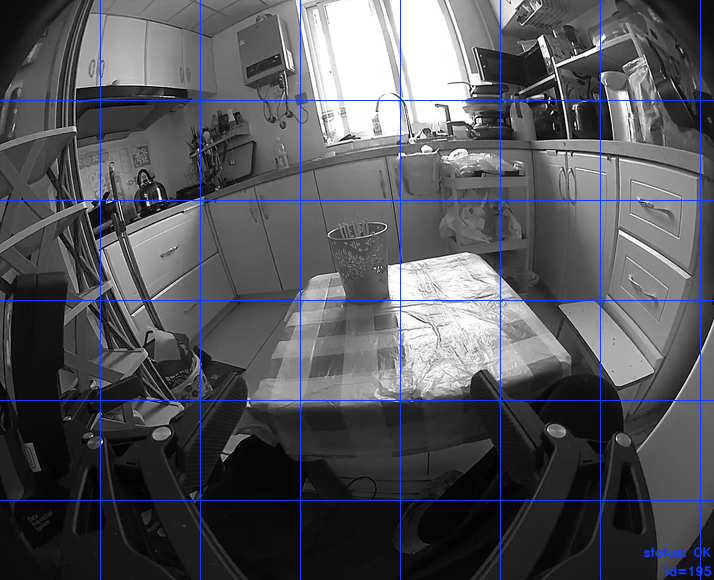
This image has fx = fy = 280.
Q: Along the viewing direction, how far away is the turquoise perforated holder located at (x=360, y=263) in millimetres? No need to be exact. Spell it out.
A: Five hundred sixty-one millimetres
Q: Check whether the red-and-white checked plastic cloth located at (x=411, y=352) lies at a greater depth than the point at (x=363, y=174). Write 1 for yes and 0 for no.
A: 0
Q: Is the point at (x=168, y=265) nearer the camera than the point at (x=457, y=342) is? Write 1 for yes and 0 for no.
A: 0
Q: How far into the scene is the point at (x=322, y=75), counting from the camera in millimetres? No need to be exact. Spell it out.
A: One thousand four hundred ten millimetres
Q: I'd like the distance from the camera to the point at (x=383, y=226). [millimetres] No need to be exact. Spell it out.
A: Six hundred one millimetres
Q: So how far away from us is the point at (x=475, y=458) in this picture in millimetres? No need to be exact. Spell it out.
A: Six hundred sixteen millimetres
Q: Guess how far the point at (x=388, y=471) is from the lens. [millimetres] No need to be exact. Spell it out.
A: Six hundred thirty-seven millimetres
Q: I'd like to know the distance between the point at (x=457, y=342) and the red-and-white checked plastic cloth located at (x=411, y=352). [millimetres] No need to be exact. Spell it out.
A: Eighty millimetres
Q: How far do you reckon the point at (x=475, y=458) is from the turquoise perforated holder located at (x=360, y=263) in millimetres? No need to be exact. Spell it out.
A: Six hundred five millimetres
